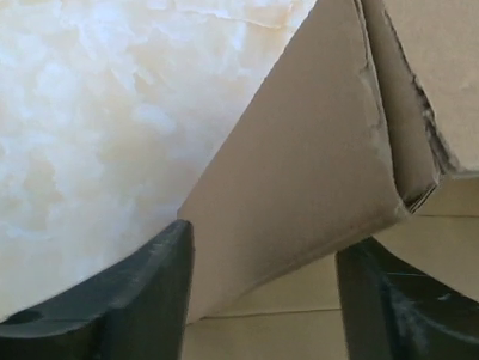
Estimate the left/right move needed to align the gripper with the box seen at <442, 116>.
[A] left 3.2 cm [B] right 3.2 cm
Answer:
[B] right 3.2 cm
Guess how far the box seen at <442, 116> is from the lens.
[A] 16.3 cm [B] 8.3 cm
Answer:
[B] 8.3 cm
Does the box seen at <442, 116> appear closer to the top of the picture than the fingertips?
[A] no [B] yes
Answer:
[B] yes
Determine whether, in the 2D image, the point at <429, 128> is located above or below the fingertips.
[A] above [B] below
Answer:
[A] above
